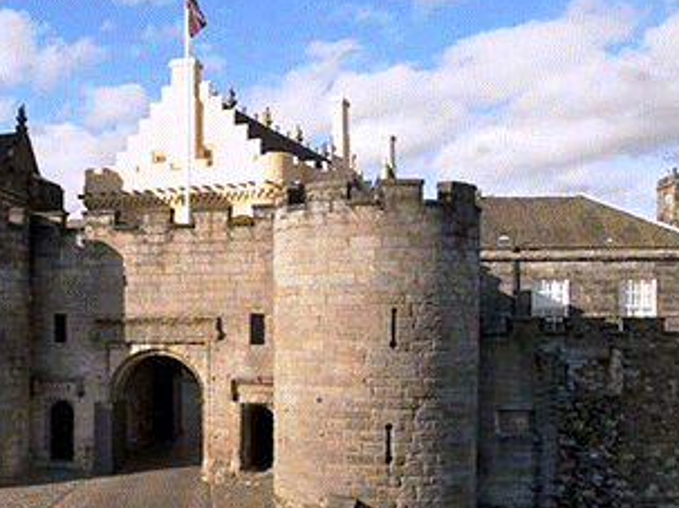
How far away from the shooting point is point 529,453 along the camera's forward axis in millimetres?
22253

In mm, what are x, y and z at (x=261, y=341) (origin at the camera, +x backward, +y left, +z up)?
(-19748, 1697, -1890)

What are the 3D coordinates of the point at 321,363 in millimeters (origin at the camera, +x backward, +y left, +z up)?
(-16801, 342, -2002)

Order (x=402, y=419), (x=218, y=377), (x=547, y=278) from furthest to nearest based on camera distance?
(x=547, y=278) → (x=218, y=377) → (x=402, y=419)

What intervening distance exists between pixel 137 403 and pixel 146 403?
893 millimetres

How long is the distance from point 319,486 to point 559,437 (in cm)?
860

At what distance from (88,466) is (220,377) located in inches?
147

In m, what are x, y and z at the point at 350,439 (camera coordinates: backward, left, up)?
(-16.45, -0.18, -3.31)

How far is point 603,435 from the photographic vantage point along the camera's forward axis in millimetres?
23256

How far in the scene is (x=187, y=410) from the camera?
33107mm

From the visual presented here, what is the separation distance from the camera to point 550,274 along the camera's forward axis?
87.5 ft

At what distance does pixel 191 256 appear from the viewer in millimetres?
20102

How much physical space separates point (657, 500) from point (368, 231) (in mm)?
11513

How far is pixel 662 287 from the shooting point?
2652 centimetres

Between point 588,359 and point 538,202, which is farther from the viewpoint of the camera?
point 538,202

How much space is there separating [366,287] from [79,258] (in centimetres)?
741

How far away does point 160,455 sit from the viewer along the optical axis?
74.9 feet

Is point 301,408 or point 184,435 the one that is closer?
point 301,408

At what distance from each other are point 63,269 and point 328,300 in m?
7.04

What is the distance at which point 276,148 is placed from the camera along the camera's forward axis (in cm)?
3467

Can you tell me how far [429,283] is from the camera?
660 inches

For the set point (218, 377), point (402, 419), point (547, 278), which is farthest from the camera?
point (547, 278)

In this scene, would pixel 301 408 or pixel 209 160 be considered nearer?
pixel 301 408
